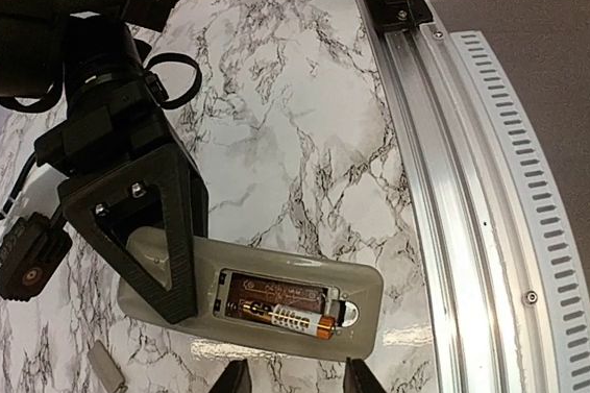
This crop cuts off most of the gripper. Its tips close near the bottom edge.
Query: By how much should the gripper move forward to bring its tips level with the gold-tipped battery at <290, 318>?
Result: 52 mm
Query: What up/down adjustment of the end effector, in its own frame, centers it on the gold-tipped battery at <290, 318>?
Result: 26 mm down
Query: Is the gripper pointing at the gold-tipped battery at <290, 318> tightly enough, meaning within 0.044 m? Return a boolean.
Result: true
